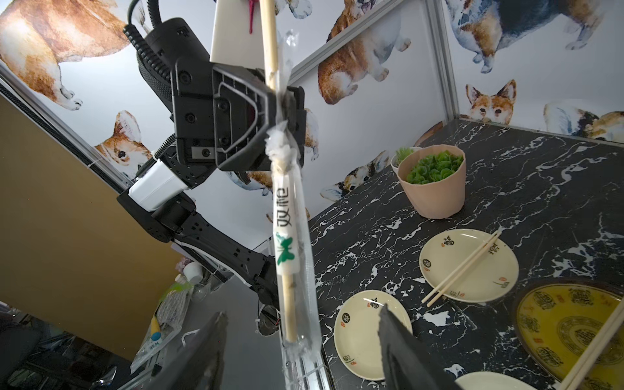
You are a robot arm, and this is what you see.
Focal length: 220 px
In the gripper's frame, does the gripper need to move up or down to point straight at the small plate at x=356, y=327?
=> down
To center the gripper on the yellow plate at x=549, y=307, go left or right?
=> right
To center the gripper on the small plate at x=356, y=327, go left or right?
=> right
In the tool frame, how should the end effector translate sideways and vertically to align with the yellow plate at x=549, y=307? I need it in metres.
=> right: 0.359, down: 0.189
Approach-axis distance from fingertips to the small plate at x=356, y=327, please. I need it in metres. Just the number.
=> 0.229
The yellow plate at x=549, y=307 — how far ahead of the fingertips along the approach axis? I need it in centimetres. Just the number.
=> 15.9
